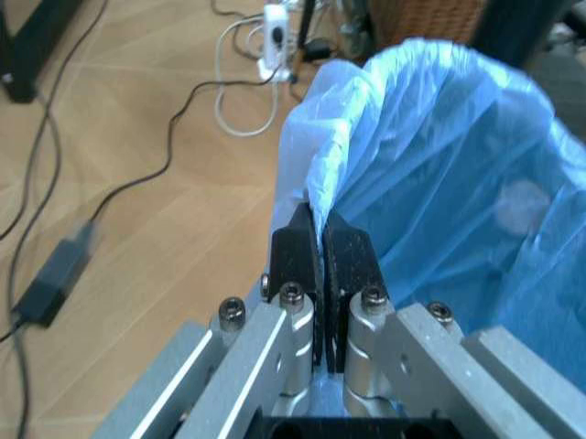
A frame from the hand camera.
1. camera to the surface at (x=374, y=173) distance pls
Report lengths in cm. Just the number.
17.0
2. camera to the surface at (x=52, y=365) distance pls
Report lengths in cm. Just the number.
50.7
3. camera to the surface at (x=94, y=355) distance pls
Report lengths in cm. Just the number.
52.2
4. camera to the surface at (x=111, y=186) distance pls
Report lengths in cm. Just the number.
70.6
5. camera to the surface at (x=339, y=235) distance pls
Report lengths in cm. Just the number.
9.7
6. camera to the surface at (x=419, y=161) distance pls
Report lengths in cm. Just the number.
17.6
